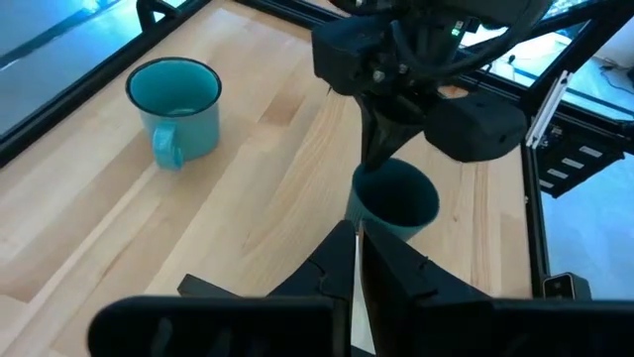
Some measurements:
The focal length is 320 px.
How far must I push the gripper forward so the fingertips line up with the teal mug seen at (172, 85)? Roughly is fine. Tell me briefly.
About 15 inches along the axis.
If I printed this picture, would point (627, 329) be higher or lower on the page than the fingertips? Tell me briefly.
Point (627, 329) is lower in the picture.
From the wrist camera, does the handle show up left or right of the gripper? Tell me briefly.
Left, judging by the image.
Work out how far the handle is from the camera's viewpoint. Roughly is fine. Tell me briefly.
15 inches, roughly.
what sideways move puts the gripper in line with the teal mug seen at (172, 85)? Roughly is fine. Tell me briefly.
It's 9 inches to the left.
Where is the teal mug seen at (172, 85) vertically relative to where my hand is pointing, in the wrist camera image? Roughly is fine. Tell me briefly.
It's 1 inch up.
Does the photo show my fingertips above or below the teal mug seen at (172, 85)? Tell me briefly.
In the photo, the fingertips are below the teal mug seen at (172, 85).
